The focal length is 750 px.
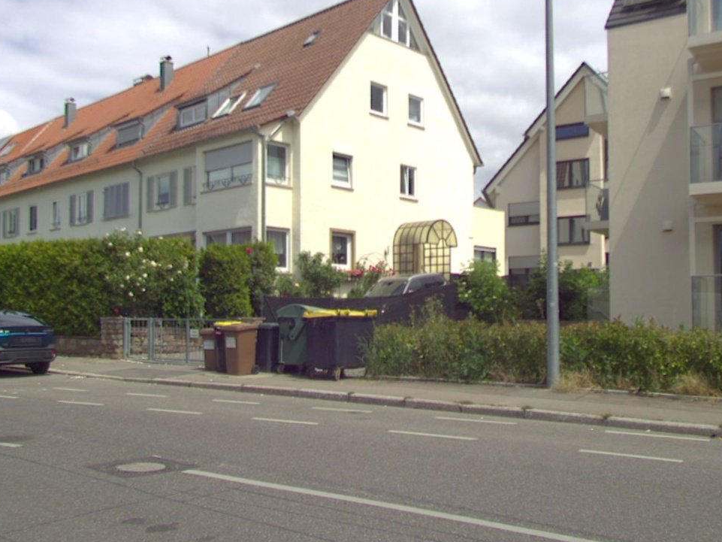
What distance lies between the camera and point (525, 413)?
1060 centimetres

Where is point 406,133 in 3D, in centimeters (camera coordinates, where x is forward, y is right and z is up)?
(3045, 183, 539)

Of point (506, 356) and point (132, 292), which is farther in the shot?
point (132, 292)

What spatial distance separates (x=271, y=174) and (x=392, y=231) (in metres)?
5.89

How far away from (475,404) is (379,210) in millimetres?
18275

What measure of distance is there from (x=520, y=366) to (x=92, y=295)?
1235 cm

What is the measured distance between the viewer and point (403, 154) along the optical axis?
30.1 m

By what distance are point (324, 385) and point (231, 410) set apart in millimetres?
3006

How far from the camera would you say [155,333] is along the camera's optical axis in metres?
19.0

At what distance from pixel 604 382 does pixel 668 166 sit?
574cm

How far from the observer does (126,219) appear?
111 ft

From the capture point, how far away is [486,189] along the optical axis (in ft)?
130

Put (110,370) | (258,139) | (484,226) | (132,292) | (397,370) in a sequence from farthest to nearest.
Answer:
(484,226) > (258,139) > (132,292) > (110,370) > (397,370)

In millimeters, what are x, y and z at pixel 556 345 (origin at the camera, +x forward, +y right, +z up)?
(12287, 3174, -1175)

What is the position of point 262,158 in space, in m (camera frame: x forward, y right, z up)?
(25.27, -3.35, 3.69)

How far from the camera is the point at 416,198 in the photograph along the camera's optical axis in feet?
101

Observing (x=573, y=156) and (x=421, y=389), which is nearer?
(x=421, y=389)

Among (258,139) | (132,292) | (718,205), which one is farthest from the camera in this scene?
(258,139)

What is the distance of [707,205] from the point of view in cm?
1546

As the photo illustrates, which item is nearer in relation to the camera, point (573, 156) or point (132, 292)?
point (132, 292)

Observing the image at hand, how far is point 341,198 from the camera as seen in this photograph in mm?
27452

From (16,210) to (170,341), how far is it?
26.1m

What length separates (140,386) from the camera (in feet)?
51.2
